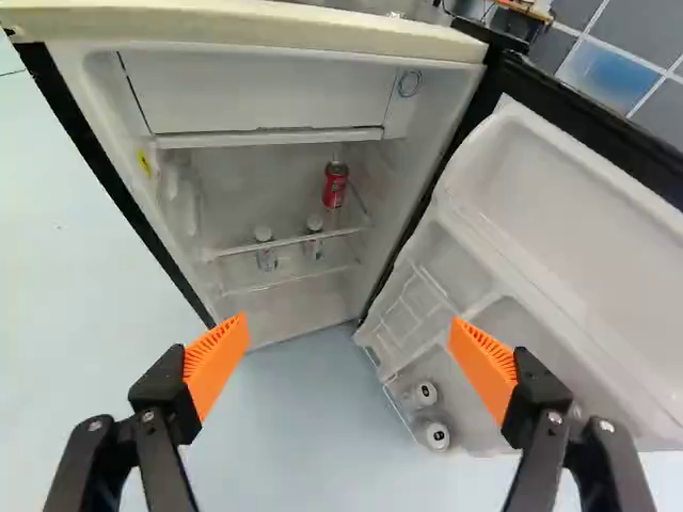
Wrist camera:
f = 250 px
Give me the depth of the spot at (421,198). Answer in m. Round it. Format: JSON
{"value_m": 0.48}
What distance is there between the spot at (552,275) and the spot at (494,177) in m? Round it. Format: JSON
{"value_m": 0.15}
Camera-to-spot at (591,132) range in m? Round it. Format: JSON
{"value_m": 0.25}
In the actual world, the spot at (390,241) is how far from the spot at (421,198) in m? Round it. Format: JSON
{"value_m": 0.15}
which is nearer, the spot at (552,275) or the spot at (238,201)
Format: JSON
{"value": "spot at (552,275)"}
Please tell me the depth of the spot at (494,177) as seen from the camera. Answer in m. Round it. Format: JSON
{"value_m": 0.34}
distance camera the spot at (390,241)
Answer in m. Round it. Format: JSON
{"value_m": 0.60}
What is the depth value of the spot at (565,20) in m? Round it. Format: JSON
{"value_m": 2.24}
